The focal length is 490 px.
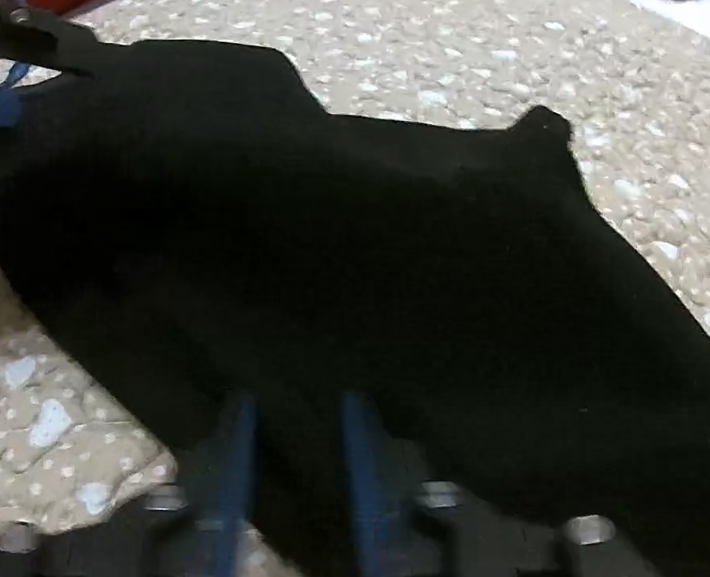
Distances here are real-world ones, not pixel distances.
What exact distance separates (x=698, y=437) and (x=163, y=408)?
0.503 ft

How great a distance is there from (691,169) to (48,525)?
0.324 meters

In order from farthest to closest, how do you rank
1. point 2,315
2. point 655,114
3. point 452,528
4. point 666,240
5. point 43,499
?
point 655,114, point 666,240, point 2,315, point 43,499, point 452,528

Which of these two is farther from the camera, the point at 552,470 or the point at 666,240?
the point at 666,240

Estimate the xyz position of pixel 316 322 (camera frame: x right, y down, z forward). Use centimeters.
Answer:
(-1.1, 1.0, 14.0)

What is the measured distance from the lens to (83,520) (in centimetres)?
10.4

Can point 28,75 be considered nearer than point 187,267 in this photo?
No

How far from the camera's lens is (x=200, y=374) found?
0.427ft

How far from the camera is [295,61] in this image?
273mm

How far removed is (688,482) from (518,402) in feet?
0.189

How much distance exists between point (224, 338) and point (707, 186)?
254 mm

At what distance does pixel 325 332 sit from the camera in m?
0.138

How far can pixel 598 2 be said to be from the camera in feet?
1.351

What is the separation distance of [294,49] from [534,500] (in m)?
0.282

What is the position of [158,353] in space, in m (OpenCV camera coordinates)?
(-0.057, 0.019, 0.135)

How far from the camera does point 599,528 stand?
0.221 ft

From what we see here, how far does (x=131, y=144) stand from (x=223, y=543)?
0.470 feet

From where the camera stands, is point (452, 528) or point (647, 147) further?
point (647, 147)

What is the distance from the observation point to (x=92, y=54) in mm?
138

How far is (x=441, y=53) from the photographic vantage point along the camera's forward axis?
0.958ft

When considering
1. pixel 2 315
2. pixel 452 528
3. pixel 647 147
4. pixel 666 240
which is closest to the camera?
pixel 452 528

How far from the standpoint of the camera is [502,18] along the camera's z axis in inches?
13.53

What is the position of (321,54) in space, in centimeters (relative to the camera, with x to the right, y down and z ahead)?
(-1.7, -14.5, 28.2)
